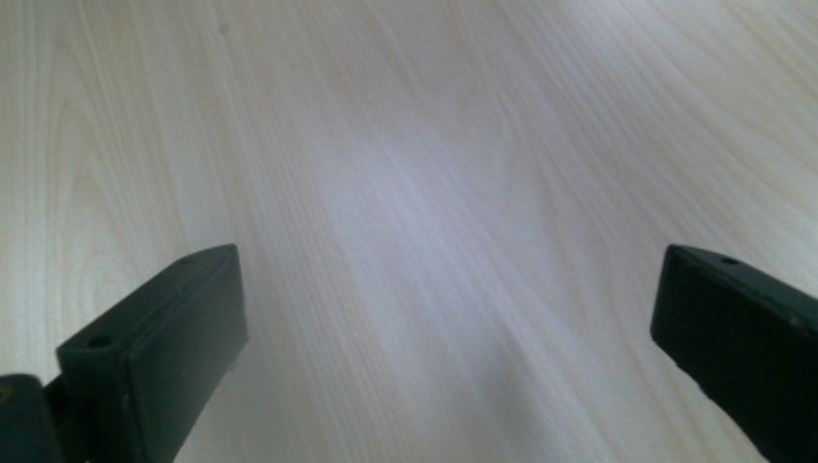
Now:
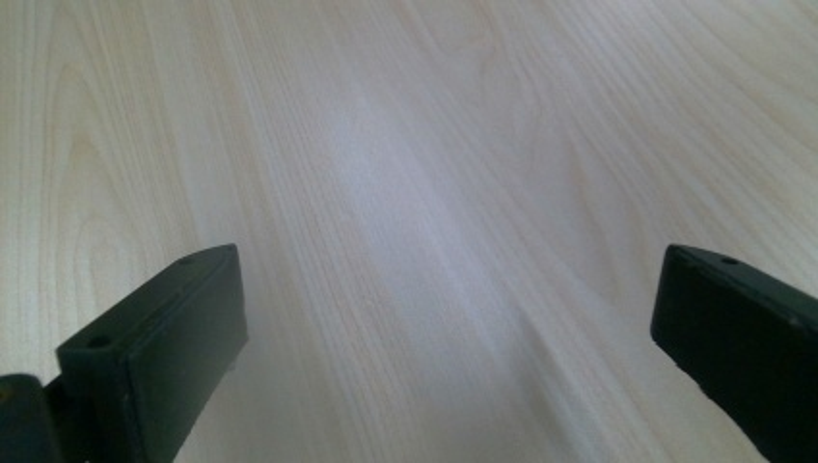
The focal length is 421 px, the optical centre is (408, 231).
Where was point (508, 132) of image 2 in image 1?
[487, 168]
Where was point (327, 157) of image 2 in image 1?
[316, 193]
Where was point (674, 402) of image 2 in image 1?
[634, 425]
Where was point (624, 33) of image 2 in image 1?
[598, 70]
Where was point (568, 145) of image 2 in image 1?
[542, 181]
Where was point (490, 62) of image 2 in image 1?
[471, 99]
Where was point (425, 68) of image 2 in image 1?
[409, 105]
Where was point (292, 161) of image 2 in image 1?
[283, 197]
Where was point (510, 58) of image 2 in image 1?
[490, 95]
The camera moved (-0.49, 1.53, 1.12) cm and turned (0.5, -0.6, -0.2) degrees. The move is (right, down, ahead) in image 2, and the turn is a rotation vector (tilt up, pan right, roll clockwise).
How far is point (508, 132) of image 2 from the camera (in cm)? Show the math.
In image 1: (487, 168)
Lens distortion: small
With the camera's turn undone = (487, 168) rotated by (-0.5, 0.6, 0.2) degrees = (492, 172)
Parallax in y = 172 - 132 = 40 px
Pixels from centre = 172 - 231 = -59 px
Depth = (focal length * move down - pixels from centre * move ahead) / parallax = (421 * 1.53 - (-59) * 1.12) / 40 = (644.13 - (-66.08)) / 40 = 710.21 / 40 = 17.8 cm
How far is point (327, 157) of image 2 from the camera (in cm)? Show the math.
In image 1: (316, 193)
Lens distortion: small
With the camera's turn undone = (316, 193) rotated by (-0.5, 0.6, 0.2) degrees = (321, 196)
Parallax in y = 196 - 157 = 39 px
Pixels from centre = 196 - 231 = -35 px
Depth = (focal length * move down - pixels from centre * move ahead) / parallax = (421 * 1.53 - (-35) * 1.12) / 39 = (644.13 - (-39.2)) / 39 = 683.33 / 39 = 17.5 cm
